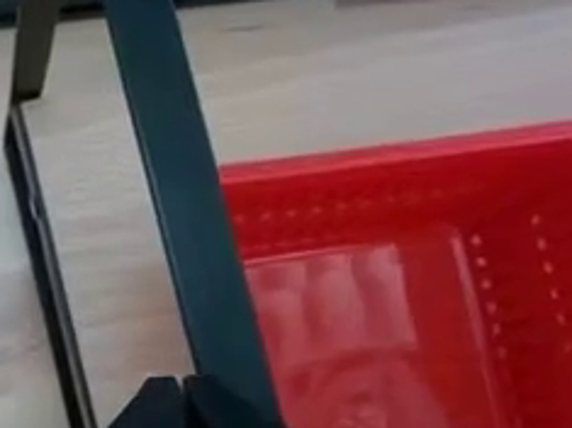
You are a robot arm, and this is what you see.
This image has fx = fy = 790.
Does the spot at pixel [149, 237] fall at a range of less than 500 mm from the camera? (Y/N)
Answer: Y
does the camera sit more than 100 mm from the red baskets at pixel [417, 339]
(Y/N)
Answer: Y
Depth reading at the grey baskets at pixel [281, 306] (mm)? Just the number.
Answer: No grey baskets in view
